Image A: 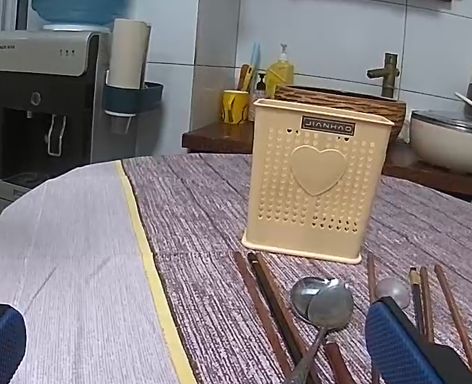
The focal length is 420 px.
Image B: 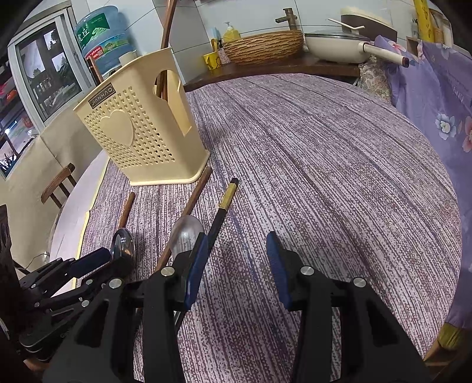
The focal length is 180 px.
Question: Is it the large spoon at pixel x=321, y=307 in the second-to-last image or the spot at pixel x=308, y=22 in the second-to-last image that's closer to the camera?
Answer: The large spoon at pixel x=321, y=307 in the second-to-last image

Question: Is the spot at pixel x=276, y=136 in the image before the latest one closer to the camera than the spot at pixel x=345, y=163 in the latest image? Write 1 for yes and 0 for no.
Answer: 0

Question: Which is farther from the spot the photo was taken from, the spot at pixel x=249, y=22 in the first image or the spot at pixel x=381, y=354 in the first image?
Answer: The spot at pixel x=249, y=22 in the first image

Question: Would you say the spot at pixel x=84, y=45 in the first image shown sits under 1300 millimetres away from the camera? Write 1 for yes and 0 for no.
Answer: 1

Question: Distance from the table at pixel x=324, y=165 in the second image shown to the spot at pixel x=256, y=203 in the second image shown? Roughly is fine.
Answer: Approximately 87 millimetres

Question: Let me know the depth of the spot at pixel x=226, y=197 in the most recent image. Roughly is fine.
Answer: Approximately 178 millimetres

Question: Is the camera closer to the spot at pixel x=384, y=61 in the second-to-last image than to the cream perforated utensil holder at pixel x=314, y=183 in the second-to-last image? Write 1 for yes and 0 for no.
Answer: 0

